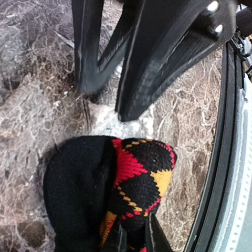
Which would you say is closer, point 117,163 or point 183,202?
point 117,163

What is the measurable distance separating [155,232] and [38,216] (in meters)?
0.062

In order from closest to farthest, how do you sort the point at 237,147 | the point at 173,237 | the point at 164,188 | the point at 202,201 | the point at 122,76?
1. the point at 122,76
2. the point at 164,188
3. the point at 173,237
4. the point at 202,201
5. the point at 237,147

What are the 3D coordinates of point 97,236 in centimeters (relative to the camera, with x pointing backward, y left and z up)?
(-8.7, 1.6, -6.2)

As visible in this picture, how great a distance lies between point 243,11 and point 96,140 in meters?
0.412

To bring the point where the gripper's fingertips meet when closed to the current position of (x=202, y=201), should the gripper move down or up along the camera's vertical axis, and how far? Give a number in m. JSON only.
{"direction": "down", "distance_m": 0.023}

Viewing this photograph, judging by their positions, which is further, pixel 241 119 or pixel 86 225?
pixel 241 119

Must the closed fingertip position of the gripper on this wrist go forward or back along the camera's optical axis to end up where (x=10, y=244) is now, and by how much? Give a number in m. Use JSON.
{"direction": "back", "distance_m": 0.021}

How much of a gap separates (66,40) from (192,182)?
0.512 feet

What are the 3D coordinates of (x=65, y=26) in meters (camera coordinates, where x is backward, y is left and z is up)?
(-0.111, 0.044, 0.071)

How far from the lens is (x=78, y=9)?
6.7cm

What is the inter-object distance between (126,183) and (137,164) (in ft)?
0.036

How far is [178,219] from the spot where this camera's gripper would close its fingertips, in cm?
6.7

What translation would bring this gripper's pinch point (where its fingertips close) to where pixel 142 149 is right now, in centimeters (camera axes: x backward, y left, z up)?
(-0.1, -0.4, 4.0)

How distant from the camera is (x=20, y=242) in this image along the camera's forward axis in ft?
0.240

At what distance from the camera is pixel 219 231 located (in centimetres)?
16.4

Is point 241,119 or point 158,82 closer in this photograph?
point 158,82

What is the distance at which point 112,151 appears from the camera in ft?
0.338

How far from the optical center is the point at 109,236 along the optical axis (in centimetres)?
6.7

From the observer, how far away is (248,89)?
0.283m

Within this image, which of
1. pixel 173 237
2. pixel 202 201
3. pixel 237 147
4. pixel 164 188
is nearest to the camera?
pixel 164 188

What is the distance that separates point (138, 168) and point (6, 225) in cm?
7.8

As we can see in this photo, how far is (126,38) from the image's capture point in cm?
9.7

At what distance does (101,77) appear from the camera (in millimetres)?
104

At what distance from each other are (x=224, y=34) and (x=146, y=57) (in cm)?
5.1

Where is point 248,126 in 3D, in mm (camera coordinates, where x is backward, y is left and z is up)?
(-245, -196, 0)

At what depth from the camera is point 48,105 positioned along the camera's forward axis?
98 mm
